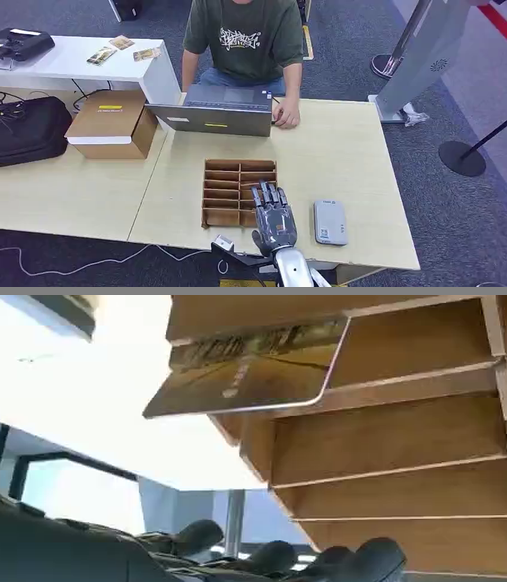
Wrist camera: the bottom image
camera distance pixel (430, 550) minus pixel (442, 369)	3.0 in
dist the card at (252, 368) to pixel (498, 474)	4.5 in
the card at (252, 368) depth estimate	5.4 in
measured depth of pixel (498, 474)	7.4 in
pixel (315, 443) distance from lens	8.2 in
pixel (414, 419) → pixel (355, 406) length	0.9 in
